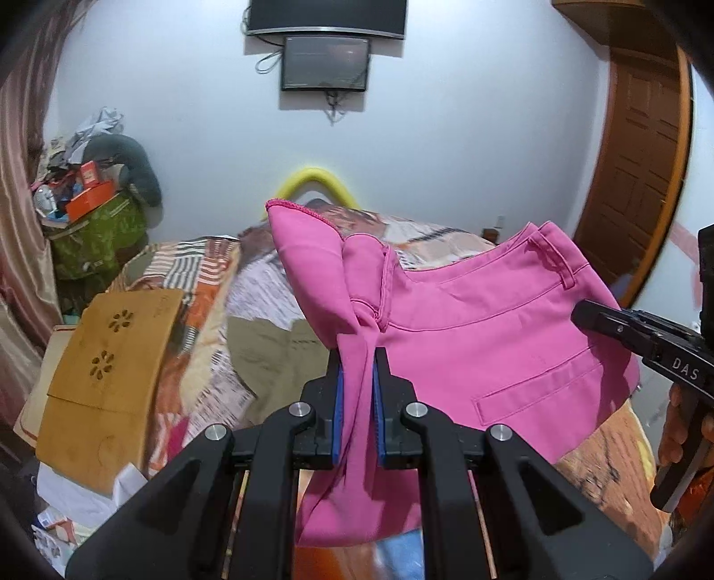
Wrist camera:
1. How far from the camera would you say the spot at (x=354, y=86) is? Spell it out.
One hundred one centimetres
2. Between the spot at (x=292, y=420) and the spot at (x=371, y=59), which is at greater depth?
The spot at (x=371, y=59)
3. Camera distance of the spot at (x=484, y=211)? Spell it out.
One hundred sixty-four centimetres
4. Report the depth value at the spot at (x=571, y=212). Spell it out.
One hundred seventy-seven centimetres
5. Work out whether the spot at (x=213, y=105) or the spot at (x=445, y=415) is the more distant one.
The spot at (x=213, y=105)
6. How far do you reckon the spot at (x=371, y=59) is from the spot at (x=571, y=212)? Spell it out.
Two hundred centimetres
